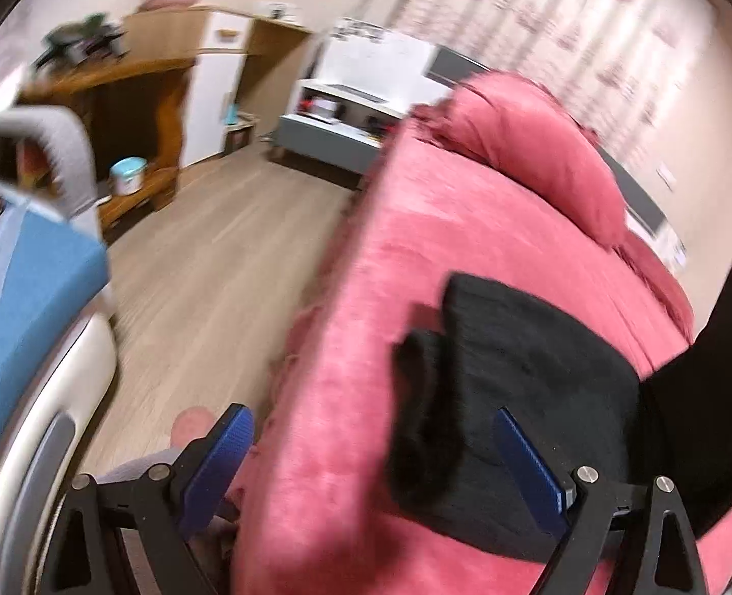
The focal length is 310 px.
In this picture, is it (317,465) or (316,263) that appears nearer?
(317,465)

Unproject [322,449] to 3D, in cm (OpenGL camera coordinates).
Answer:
(-2.6, -8.7, -16.3)

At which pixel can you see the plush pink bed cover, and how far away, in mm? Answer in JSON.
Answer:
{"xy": [375, 267], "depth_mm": 299}

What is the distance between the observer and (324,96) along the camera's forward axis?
4.389 ft

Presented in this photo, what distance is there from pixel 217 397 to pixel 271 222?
0.70 meters

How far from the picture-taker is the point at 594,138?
3.959ft

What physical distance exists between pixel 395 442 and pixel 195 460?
0.13 metres

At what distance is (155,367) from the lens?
0.57m

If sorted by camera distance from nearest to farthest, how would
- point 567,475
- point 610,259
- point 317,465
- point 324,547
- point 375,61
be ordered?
1. point 567,475
2. point 324,547
3. point 317,465
4. point 610,259
5. point 375,61

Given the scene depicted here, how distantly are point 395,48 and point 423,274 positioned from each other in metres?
1.60

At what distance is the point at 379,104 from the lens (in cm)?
131.4

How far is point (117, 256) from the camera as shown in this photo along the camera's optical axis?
0.71 meters

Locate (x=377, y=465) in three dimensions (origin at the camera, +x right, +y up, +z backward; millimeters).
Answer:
(6, -97, -163)

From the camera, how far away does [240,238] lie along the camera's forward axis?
0.97 meters

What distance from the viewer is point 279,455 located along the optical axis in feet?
0.53

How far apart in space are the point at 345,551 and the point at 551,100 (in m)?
1.77

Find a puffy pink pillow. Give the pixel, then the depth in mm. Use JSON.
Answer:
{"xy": [537, 150], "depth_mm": 813}

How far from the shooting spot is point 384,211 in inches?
15.64

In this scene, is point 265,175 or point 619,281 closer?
point 619,281
